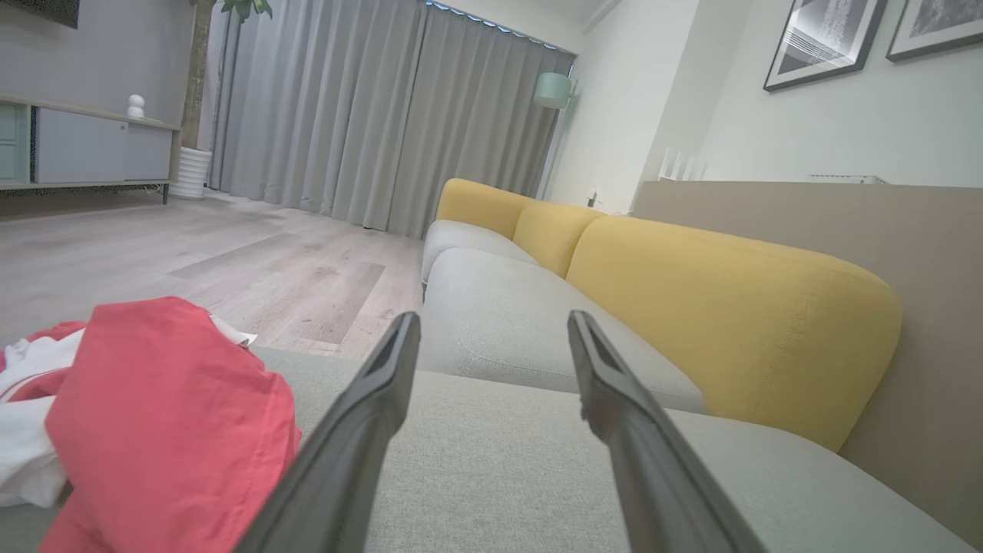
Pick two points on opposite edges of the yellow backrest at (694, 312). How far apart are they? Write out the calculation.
True span ~ 108.2 cm
Edges: (568, 274), (885, 369)
Span in pixels = sqrt((885 - 568)**2 + (369 - 274)**2) = 331 px
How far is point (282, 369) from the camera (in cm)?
38.5
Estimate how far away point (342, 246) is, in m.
2.534
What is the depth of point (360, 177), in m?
3.425
